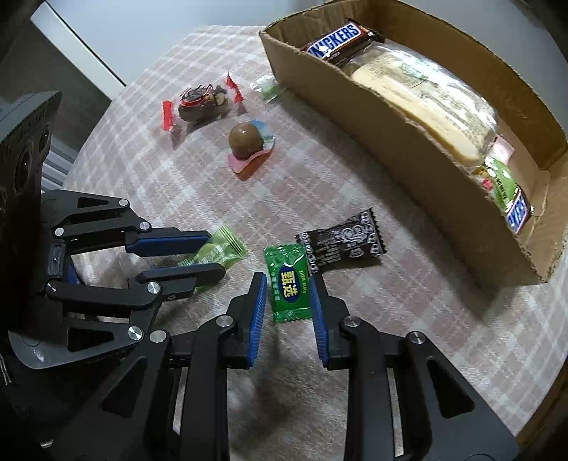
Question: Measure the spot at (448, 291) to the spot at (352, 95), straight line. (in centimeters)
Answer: About 13.4 cm.

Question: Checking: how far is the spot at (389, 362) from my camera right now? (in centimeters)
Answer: About 6.3 cm.

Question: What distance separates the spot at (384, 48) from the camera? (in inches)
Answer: About 4.8 in.

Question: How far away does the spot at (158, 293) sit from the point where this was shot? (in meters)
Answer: About 0.096 m.

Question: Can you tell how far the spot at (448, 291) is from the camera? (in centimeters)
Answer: About 10.8 cm.

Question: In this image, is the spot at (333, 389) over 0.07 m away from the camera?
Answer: Yes.

